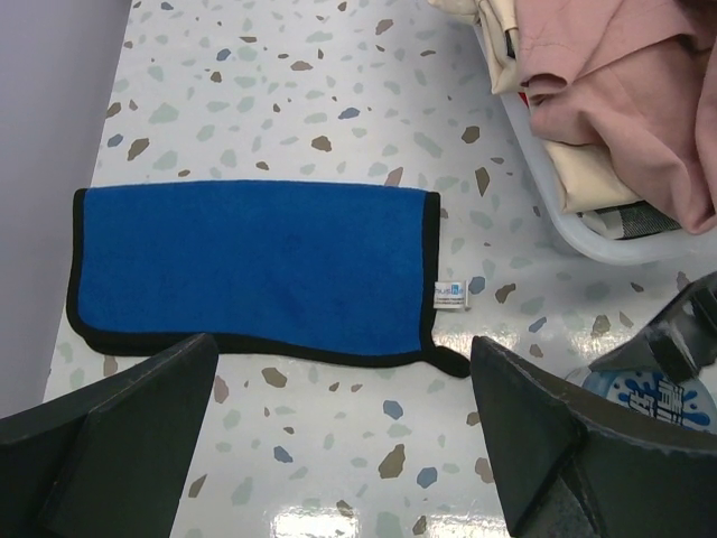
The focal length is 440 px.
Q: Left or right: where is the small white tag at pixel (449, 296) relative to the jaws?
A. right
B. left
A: A.
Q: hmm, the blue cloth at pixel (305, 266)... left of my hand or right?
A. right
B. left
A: B.
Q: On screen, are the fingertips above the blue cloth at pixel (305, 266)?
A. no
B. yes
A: A.
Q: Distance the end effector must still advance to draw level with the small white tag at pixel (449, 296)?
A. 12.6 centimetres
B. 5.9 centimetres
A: A.
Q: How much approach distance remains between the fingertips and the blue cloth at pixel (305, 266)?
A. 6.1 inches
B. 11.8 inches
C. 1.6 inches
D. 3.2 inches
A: A.
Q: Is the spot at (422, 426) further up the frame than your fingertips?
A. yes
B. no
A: B.
